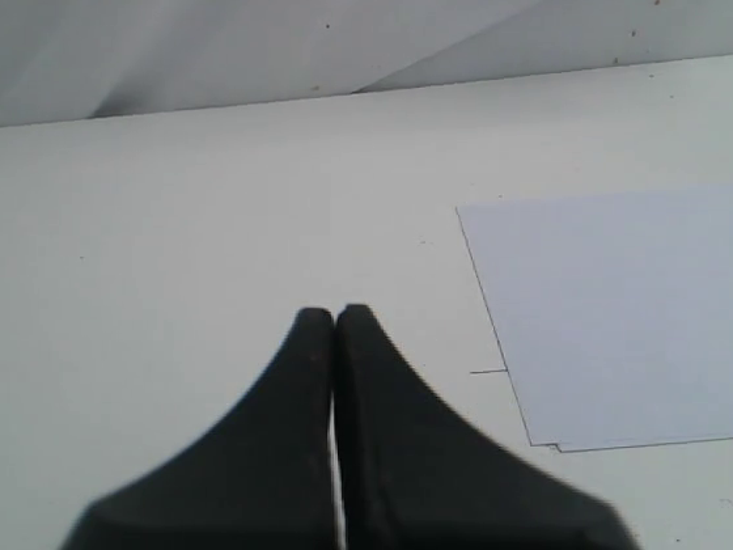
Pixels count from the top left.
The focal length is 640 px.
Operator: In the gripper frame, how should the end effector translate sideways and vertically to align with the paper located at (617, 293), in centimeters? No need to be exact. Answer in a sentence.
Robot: Shift 17 cm right and 12 cm down.
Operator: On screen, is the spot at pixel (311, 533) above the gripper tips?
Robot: No.
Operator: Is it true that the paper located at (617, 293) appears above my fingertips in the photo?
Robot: Yes.
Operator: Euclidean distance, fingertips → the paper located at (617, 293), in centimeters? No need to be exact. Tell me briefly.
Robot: My estimate: 33 cm.
